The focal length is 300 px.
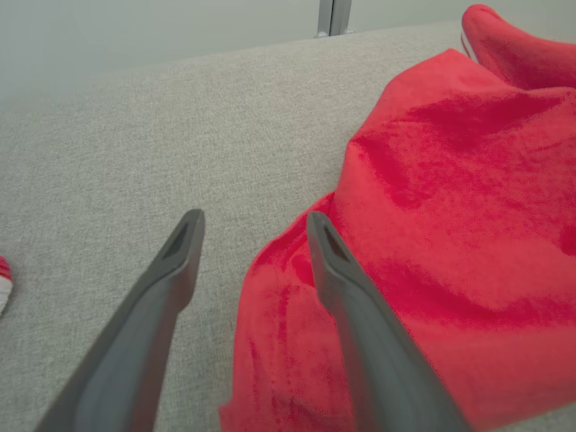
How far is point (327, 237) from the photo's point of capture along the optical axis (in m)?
0.096

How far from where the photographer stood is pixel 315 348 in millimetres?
128

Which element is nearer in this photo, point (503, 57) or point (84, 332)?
point (84, 332)

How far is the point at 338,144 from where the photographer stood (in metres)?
0.213

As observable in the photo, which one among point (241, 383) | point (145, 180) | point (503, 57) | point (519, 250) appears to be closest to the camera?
point (241, 383)

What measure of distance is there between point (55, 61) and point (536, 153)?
2.511 feet

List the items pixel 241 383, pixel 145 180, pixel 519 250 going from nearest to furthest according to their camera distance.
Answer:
pixel 241 383, pixel 519 250, pixel 145 180

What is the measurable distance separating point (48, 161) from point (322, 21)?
671 millimetres

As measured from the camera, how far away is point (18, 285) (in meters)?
0.141

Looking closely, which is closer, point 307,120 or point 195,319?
point 195,319

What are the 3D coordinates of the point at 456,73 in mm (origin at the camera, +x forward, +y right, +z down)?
(185, 98, -84)

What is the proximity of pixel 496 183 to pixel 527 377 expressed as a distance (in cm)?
9.0

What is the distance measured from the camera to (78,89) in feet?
0.908

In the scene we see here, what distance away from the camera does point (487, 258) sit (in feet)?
0.482

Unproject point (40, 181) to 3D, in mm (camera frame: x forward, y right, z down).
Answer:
(188, -175, -24)

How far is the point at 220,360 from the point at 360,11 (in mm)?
785

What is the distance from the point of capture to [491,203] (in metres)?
0.161

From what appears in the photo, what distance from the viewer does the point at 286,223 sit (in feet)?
0.564

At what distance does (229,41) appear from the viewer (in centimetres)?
63.4

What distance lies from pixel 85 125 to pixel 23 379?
0.642 feet

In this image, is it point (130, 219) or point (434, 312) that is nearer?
point (434, 312)

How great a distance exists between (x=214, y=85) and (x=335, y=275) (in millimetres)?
243

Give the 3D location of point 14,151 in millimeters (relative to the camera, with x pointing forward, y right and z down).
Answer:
(211, -222, -52)
